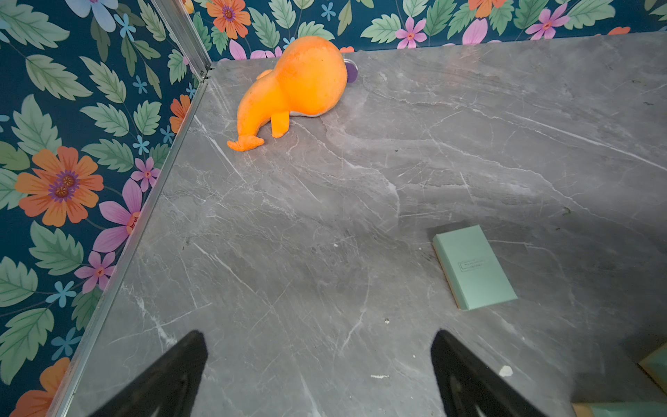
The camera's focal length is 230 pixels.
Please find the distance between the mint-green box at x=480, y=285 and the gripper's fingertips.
23.4cm
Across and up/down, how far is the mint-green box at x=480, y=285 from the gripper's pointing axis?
right by 17.1cm, down by 9.5cm
